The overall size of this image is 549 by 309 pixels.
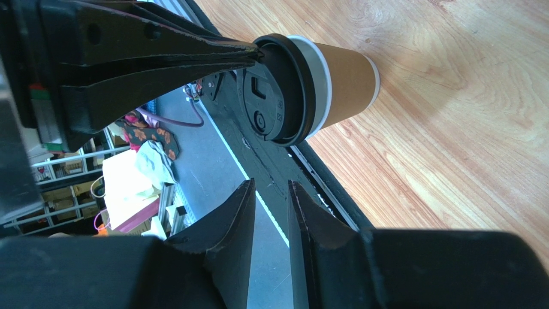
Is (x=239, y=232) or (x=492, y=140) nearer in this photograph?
(x=239, y=232)

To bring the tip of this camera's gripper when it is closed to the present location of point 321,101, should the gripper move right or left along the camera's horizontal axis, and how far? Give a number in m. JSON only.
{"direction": "right", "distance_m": 0.037}

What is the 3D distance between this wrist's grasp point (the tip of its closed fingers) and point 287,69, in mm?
86

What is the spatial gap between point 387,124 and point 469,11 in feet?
0.357

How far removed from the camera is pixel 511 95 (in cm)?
19.5

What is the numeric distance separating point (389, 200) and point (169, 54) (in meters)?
0.252

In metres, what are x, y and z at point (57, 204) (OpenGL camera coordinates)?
(-3.231, -0.763, -4.136)

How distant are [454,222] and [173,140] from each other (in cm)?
69.8

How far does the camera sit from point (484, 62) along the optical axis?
0.666 feet

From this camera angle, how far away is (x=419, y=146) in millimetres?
253

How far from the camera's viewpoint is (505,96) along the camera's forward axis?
0.198 metres

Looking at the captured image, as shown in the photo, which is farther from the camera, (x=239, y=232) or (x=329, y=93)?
(x=329, y=93)

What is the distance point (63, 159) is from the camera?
393.5 cm

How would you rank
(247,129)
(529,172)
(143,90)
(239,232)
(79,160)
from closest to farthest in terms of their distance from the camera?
(239,232) → (143,90) → (529,172) → (247,129) → (79,160)

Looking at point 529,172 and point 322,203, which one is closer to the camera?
point 529,172

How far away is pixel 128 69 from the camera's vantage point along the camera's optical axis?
5.13 inches

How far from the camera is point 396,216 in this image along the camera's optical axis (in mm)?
288

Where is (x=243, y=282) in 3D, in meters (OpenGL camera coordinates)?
(-0.010, -0.045, -0.096)

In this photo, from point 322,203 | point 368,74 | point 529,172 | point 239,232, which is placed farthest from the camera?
point 322,203

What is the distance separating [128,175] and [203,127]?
832mm

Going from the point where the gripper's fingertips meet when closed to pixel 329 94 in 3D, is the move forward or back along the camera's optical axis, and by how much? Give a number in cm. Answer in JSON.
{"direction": "forward", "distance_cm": 5.7}

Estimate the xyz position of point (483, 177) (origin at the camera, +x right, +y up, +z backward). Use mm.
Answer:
(169, -19, -219)

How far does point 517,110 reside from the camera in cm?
19.4

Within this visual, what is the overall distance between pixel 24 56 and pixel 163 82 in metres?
0.056

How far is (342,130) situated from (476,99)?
0.132m

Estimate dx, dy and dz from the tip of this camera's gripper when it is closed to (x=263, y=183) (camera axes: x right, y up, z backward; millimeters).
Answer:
(-12, -33, -313)

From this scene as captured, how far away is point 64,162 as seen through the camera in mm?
3991
